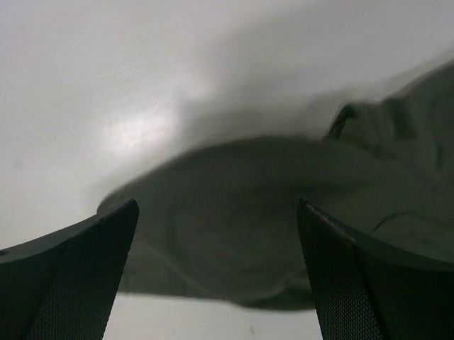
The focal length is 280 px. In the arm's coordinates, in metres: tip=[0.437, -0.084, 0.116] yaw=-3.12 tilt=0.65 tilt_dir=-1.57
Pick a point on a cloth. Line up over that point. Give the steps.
Cloth: pixel (216, 237)
Going straight down, the gripper lands at: (218, 164)
Gap right in the picture ≈ -0.001 m
Gap up in the picture ≈ -0.068 m
Picture right, in the arm's axes = (cos(yaw), sin(yaw)) = (cos(-3.12), sin(-3.12)) = (-1.000, -0.022)
Picture up, in the arm's axes = (-sin(yaw), cos(yaw)) = (0.022, -1.000)
Move = gap right × picture right + gap up × picture up = -0.001 × (-1.000, -0.022) + (-0.068) × (0.022, -1.000) = (0.000, 0.068) m
Target = tip + move = (0.437, -0.084) + (0.000, 0.068) = (0.437, -0.016) m
Distance to move = √(0.000² + 0.068²) = 0.068 m
Lined up before the move (within 0.02 m)? 0.068 ≥ 0.02, so no
